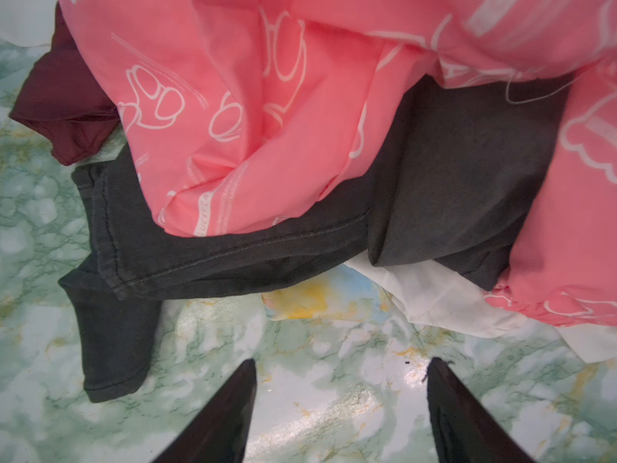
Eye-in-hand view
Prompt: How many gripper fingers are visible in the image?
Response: Two gripper fingers are visible.

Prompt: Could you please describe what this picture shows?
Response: The picture shows a pile of fabric items, including pink cloth with white line prints, charcoal-black fabric and a maroon piece, on a green and white marbled surface, with two dark gripper fingers at the lower edge.

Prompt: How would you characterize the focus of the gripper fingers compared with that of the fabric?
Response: The gripper fingers appear blurry, whereas the fabric is in noticeably sharper focus.

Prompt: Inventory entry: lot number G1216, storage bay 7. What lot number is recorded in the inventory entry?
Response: The recorded lot number is G1216.

Prompt: Give the depth of the spot at pixel <471, 17> relative to the camera.
Response: 7.6 centimeters.

Prompt: distance from camera to the point at <270, 101>?
Response: 12.2 centimeters.

Prompt: How far away does the maroon cloth at <66, 101> sit from the point where this was shot?
Response: 23.3 centimeters.

